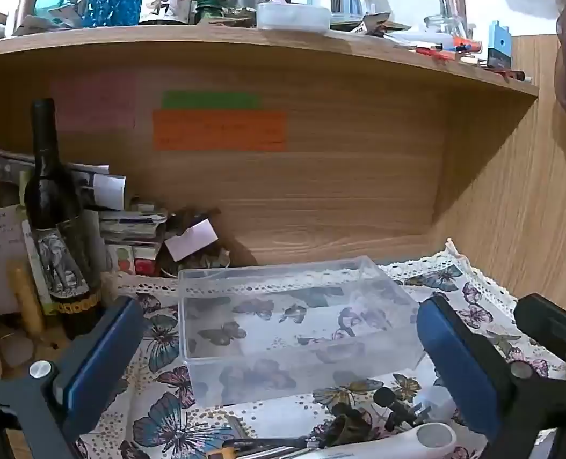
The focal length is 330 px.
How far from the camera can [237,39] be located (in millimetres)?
244

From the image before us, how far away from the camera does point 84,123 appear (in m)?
0.41

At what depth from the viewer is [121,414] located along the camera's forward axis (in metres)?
0.25

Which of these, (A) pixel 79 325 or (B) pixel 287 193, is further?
(B) pixel 287 193

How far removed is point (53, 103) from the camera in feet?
0.86

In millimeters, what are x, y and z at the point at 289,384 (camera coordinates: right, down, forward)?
(7, 151, 296)

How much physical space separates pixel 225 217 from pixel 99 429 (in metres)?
0.37

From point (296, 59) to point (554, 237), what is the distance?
16.39 inches

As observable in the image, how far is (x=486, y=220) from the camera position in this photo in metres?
0.48

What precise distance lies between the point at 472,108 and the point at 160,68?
1.686ft

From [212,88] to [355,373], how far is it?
420 mm

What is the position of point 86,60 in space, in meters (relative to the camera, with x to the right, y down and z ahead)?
(-0.237, -0.198, 0.306)

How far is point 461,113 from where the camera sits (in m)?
0.51

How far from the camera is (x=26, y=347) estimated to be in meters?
0.30

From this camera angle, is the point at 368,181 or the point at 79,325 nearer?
the point at 79,325

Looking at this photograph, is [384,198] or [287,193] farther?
[384,198]

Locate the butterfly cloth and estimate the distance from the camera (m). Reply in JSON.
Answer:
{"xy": [174, 433], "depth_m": 0.248}

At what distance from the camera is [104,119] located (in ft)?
1.39
